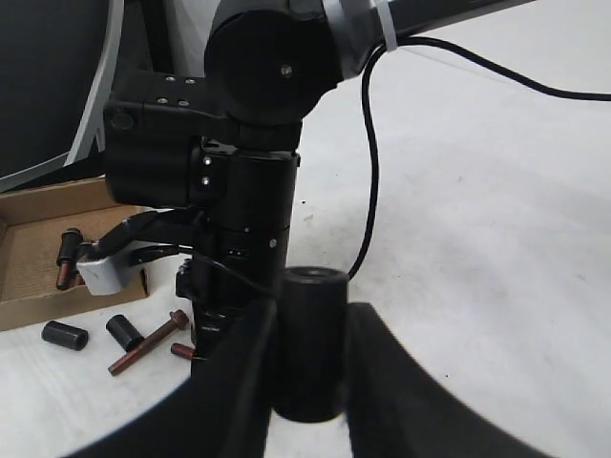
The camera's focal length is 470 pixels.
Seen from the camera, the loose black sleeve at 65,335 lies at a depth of 15.8 in.
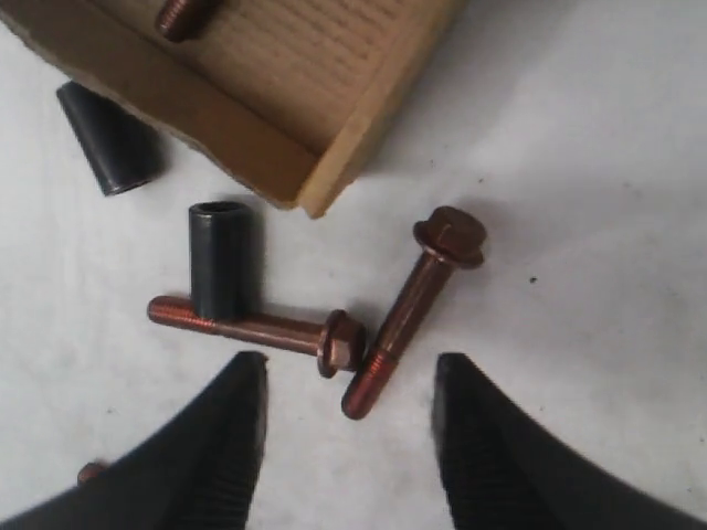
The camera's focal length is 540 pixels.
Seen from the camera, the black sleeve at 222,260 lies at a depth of 6.3 in.
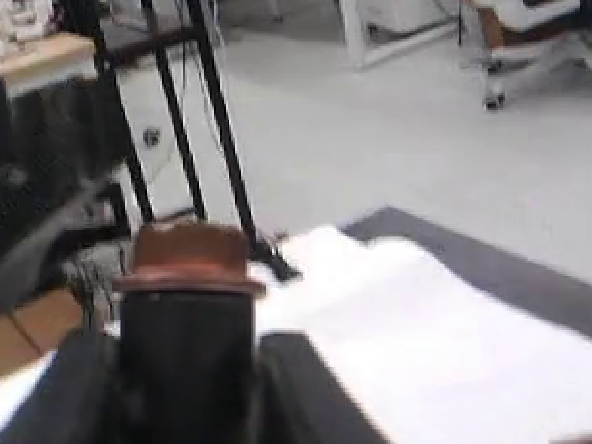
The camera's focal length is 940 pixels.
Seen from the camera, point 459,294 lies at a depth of 30.1 in.
